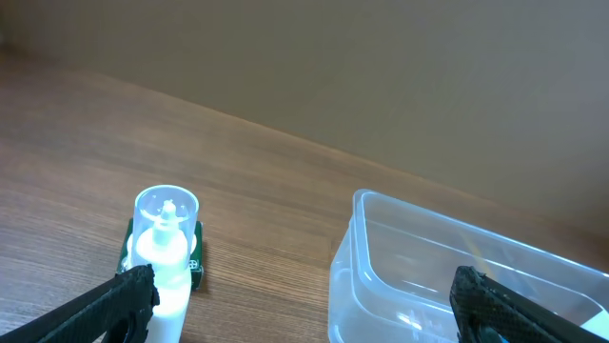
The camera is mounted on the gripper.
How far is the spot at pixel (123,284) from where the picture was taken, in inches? ~3.1 inches
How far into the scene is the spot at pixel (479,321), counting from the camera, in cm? ~8.2 centimetres
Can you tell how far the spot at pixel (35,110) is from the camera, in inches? ~16.4 inches
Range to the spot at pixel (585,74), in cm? ~53.5 centimetres
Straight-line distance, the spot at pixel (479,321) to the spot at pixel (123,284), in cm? ~9.4 centimetres
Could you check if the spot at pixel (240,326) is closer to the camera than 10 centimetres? no
